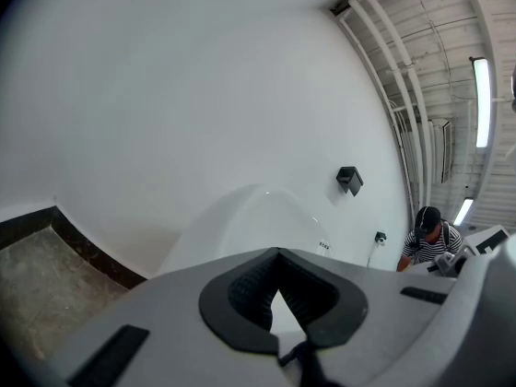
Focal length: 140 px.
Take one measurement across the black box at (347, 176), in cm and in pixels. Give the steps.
Real span ≈ 19.8 cm
Endpoints: (342, 167), (357, 193)
Span in pixels = √((357 - 342)² + (193 - 167)²) = 30 px
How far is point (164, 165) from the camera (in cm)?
40.7
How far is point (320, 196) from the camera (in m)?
0.81
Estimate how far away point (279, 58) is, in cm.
64.2
